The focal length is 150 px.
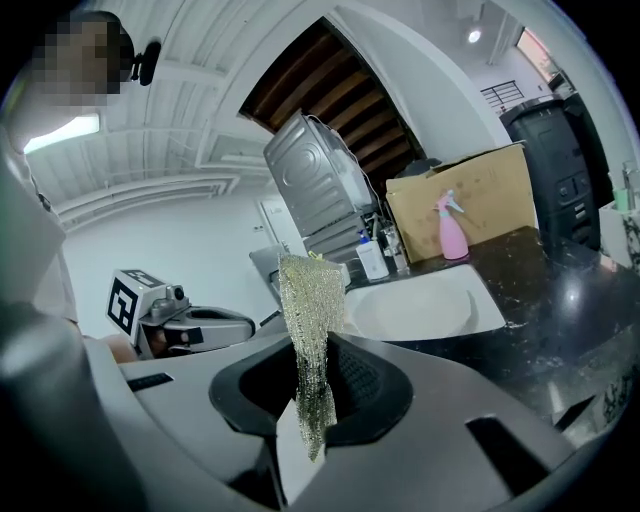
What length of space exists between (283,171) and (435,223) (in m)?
1.052

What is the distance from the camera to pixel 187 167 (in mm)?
1545

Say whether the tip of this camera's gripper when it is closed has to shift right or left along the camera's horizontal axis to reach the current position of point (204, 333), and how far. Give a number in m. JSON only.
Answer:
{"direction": "left", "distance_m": 0.115}

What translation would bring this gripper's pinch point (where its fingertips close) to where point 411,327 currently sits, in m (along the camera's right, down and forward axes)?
(0.204, 0.099, 0.165)

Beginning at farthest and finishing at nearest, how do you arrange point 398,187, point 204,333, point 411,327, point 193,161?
point 193,161, point 398,187, point 411,327, point 204,333

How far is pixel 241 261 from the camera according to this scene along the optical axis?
2.147 m

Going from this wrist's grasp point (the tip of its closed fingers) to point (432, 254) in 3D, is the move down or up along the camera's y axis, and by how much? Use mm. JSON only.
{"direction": "up", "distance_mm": 57}

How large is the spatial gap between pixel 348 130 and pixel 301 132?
117.0 centimetres

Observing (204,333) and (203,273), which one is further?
(203,273)

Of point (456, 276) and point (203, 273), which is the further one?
point (203, 273)

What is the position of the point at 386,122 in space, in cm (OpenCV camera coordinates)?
(84.6, -164.7, 141.3)

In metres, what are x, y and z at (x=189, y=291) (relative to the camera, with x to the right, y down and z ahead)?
(-1.612, 0.450, 1.538)

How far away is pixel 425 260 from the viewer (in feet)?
1.660

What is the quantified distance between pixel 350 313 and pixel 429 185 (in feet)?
1.607

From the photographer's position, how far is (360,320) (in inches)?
15.06

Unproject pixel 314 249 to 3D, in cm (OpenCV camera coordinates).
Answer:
(-2.6, -4.6, 113.3)

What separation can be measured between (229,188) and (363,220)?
2.326m

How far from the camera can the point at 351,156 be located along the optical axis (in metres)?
1.052

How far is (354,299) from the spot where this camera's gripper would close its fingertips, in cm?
53.4

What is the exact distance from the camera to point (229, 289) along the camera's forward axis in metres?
1.899

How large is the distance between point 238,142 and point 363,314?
93.41 inches

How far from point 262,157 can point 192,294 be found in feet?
7.043

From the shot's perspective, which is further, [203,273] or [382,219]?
[203,273]

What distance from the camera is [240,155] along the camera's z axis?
5.612ft

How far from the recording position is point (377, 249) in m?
0.548

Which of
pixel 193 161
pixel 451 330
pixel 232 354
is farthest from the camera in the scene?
pixel 193 161

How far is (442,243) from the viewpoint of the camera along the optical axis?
1.408 feet
